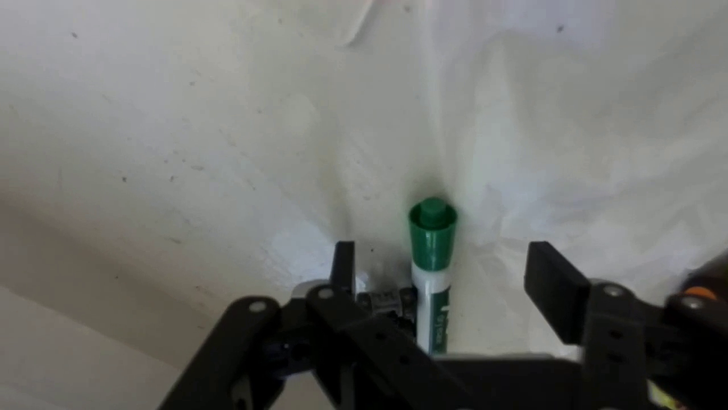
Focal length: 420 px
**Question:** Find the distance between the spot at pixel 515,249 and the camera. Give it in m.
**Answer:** I'd estimate 0.177 metres.

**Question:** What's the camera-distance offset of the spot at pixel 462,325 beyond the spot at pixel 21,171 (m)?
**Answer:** Roughly 0.078 metres farther from the camera.

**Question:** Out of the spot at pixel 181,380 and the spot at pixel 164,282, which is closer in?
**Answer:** The spot at pixel 181,380, I think.

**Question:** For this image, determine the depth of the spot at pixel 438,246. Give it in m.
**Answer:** Estimated at 0.153 metres.

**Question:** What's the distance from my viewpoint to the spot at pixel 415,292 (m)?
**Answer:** It's about 0.177 metres away.

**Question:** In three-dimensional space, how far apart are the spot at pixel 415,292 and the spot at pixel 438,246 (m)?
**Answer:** Best guess: 0.032 metres.

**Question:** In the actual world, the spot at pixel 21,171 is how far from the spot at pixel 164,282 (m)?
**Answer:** About 0.063 metres, straight-line.

